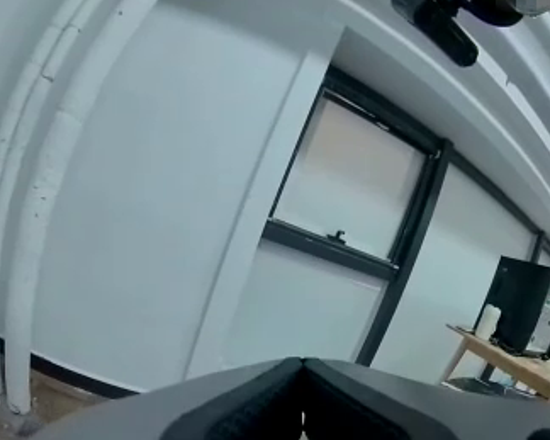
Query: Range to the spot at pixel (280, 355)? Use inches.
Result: I'd say 52 inches.
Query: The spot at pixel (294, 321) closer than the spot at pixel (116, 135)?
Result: no
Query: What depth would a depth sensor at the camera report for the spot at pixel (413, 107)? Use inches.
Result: Close to 49 inches.
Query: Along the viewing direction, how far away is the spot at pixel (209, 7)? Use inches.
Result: The camera is 31 inches from the spot at pixel (209, 7).
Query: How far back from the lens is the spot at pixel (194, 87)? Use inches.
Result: Its depth is about 32 inches.
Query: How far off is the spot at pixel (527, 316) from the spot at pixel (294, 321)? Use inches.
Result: Just about 49 inches.
